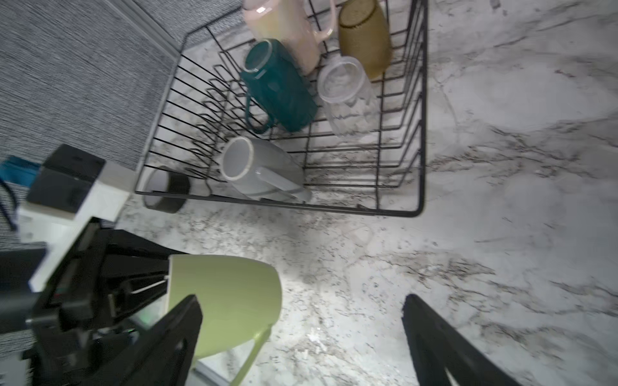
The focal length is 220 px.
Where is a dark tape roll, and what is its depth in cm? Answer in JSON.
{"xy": [168, 181], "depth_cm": 46.1}
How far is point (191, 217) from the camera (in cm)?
46.4
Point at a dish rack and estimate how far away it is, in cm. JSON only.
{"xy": [365, 176], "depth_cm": 31.1}
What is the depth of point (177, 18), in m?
0.665
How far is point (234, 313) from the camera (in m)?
0.184
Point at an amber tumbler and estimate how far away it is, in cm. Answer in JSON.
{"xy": [363, 26], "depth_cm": 26.5}
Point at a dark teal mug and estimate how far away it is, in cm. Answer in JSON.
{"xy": [275, 83], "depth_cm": 27.3}
